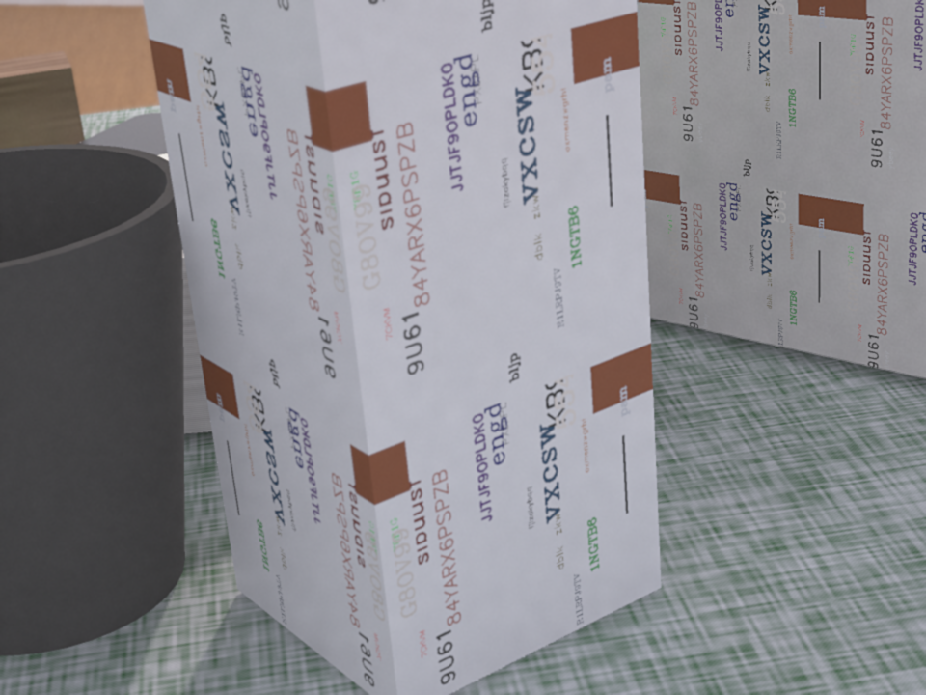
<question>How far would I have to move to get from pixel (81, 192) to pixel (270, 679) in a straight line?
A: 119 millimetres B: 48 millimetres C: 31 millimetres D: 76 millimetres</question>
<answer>A: 119 millimetres</answer>
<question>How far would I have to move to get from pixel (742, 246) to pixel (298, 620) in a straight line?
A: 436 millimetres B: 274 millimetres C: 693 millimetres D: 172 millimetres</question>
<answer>D: 172 millimetres</answer>
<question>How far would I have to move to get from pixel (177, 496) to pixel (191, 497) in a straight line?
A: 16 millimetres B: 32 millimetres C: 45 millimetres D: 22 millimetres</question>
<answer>C: 45 millimetres</answer>
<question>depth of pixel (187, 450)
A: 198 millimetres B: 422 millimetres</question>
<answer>B: 422 millimetres</answer>
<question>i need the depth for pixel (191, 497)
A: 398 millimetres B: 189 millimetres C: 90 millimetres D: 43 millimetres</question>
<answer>A: 398 millimetres</answer>
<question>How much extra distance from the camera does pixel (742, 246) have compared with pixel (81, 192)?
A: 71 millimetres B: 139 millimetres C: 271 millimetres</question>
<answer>A: 71 millimetres</answer>
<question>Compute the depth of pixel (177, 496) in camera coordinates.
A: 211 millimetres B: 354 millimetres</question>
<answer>B: 354 millimetres</answer>
